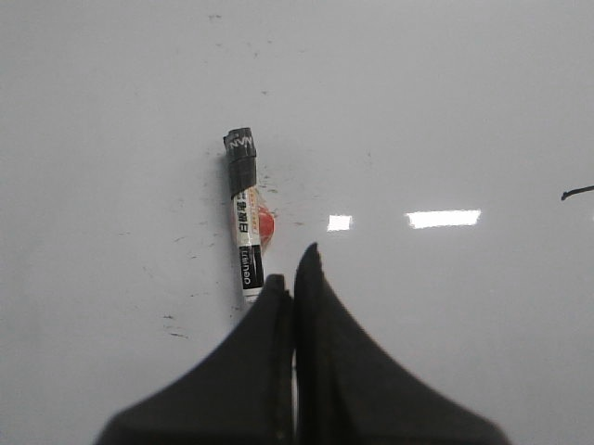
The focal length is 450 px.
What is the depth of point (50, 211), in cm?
32.9
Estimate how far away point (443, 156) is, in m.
0.33
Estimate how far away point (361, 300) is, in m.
0.32
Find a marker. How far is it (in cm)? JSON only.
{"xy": [239, 147], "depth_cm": 30.6}
